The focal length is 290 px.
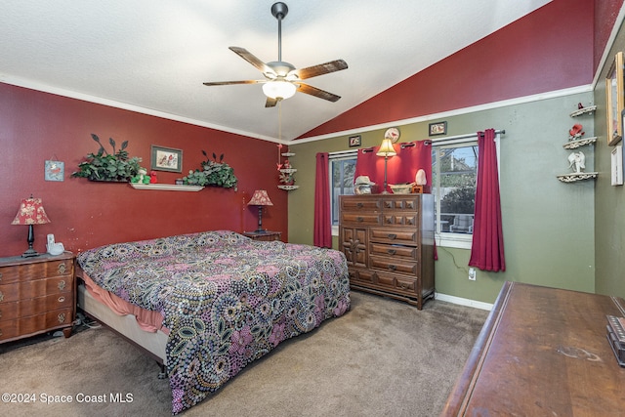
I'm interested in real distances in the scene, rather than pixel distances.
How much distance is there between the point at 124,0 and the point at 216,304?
2363mm

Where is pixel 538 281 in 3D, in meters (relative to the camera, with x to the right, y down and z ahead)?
(2.41, 0.78, 3.08)

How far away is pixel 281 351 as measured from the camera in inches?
96.0

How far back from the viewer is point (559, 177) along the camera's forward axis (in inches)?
112

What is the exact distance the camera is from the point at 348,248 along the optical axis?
392 centimetres

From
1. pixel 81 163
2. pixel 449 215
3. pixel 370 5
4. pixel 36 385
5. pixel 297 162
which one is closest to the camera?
pixel 36 385

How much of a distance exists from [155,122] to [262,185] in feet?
6.05

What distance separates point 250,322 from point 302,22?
8.73 feet

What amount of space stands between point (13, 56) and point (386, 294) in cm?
439

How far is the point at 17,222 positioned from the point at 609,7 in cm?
502

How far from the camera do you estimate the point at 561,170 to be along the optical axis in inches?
115

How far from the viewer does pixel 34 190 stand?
2.87 meters

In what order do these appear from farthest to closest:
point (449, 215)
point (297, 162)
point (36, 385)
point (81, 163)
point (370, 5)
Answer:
1. point (297, 162)
2. point (449, 215)
3. point (81, 163)
4. point (370, 5)
5. point (36, 385)

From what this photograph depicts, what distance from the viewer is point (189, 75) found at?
320cm

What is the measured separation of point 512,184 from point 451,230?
0.87m

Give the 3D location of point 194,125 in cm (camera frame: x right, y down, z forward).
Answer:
(-168, -118, 411)

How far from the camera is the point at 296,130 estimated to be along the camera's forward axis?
499cm

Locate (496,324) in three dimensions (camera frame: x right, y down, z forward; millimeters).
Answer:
(710, 448, 1112)

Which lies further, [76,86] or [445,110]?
[445,110]

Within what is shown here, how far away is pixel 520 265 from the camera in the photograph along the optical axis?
318 cm

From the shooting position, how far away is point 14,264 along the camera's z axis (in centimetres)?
242

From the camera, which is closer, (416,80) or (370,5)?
(370,5)

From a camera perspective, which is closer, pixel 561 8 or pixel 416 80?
pixel 561 8
